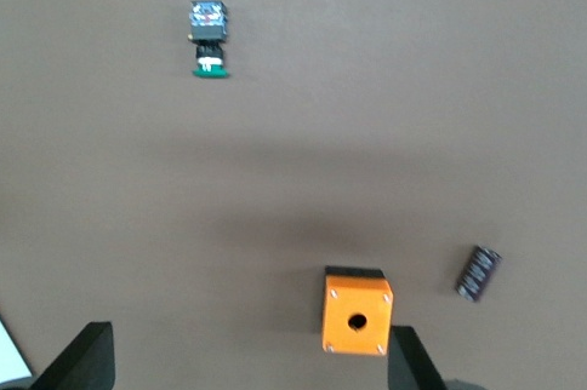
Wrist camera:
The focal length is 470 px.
<question>how far in front of the tool tip is the orange box at x=358, y=294, along the approach</question>
<answer>~34.8 cm</answer>
<question>What lateral offset separates the orange box at x=358, y=294 from the gripper's fingertips?</question>
<answer>Right: 9.4 cm</answer>
